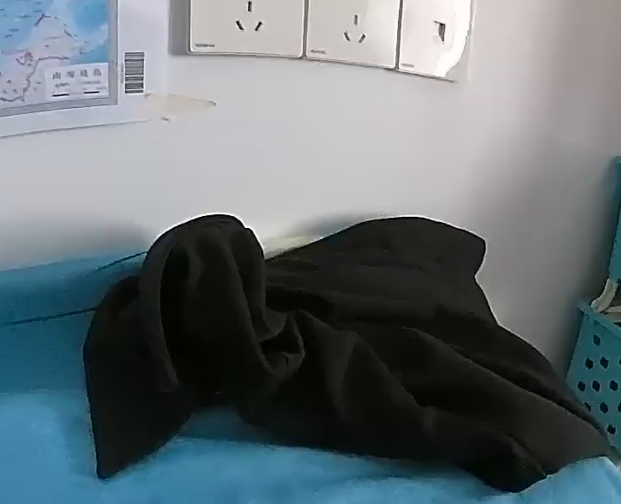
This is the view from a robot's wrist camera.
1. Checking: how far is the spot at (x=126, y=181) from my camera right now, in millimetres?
In this image, the depth of the spot at (x=126, y=181) is roughly 349 millimetres.
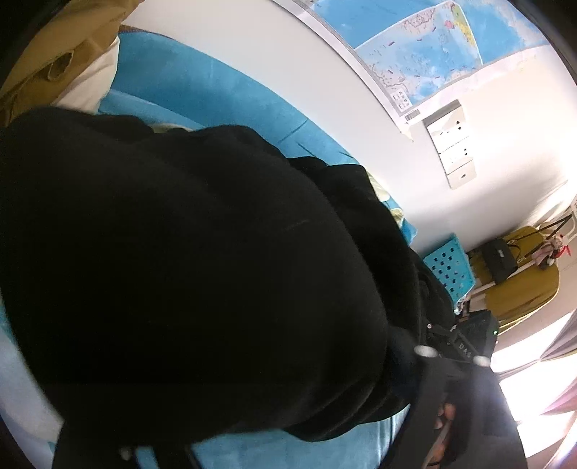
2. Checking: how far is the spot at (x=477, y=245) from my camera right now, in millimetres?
In this image, the depth of the spot at (x=477, y=245) is roughly 833 millimetres.
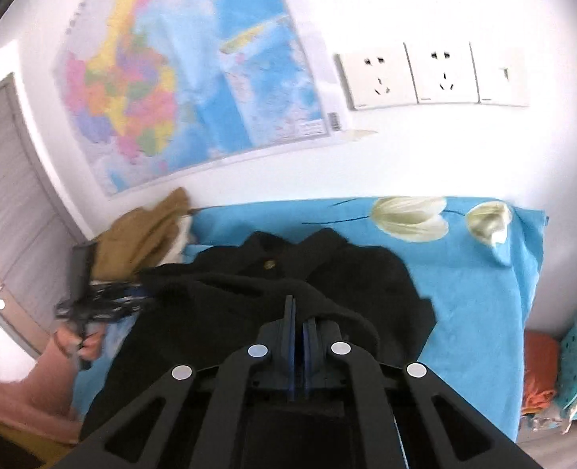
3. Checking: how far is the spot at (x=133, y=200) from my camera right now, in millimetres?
In this image, the depth of the spot at (x=133, y=200) is roughly 711 millimetres.
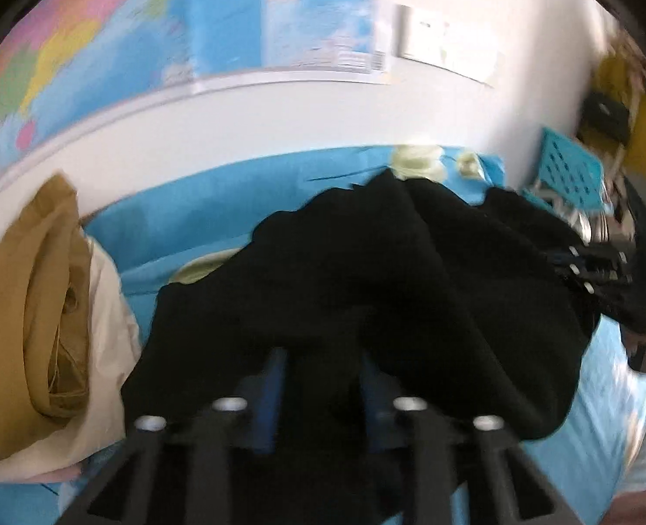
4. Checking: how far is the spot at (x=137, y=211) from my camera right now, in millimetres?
In this image, the depth of the spot at (x=137, y=211) is roughly 217 millimetres.
